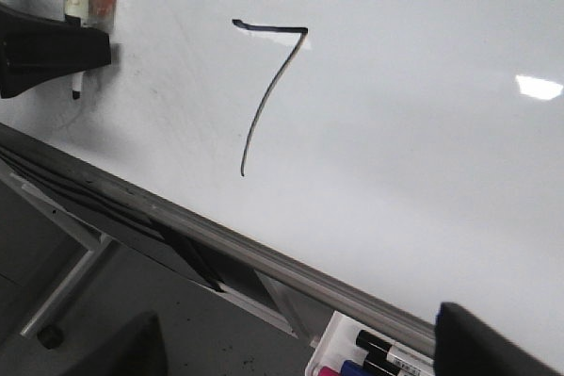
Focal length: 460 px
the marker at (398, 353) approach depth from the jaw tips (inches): 10
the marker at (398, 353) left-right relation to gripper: right
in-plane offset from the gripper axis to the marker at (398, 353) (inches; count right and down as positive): 4, 7
